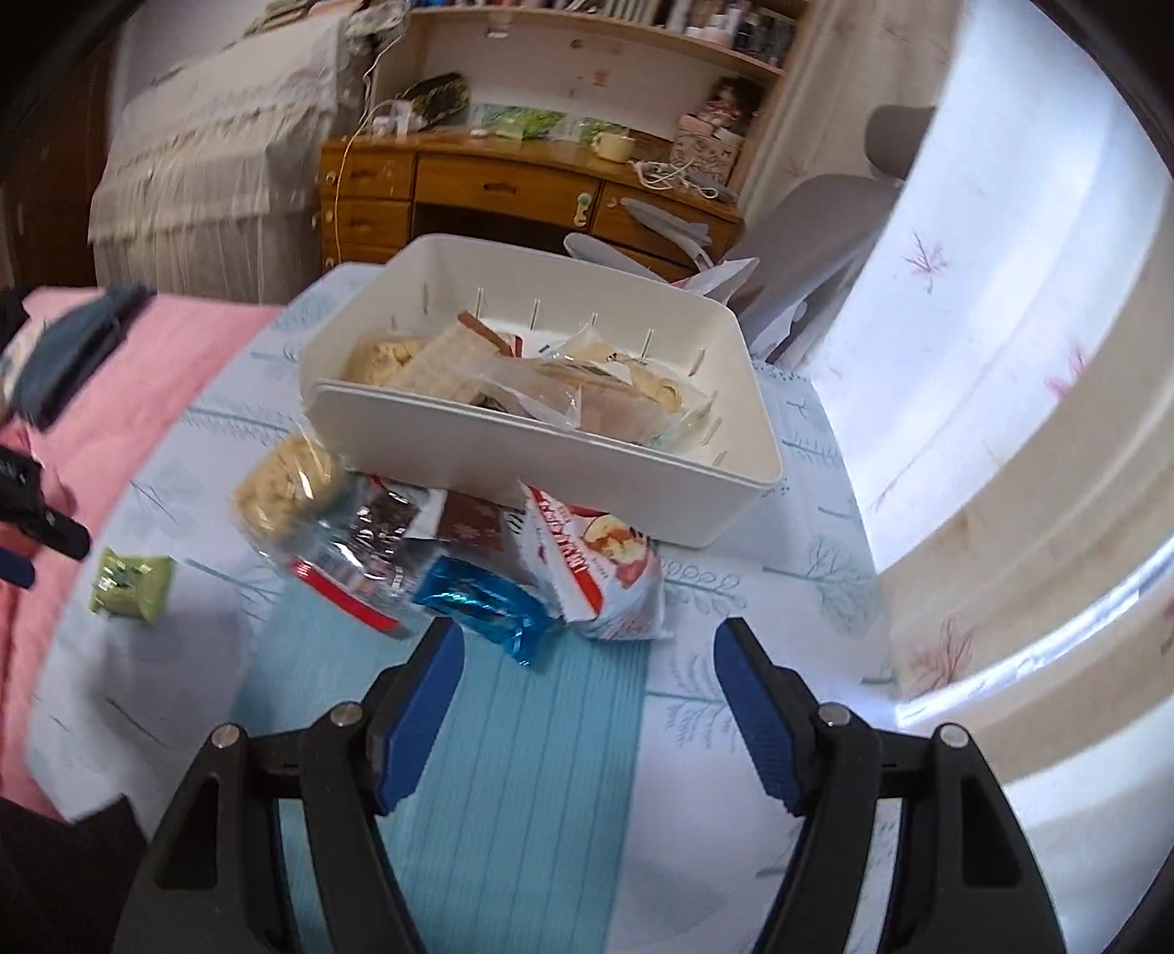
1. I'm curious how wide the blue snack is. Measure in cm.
3.6 cm wide.
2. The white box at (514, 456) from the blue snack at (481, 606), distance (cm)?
I'd say 8.8 cm.
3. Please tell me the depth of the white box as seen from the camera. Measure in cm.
It's about 25.7 cm away.
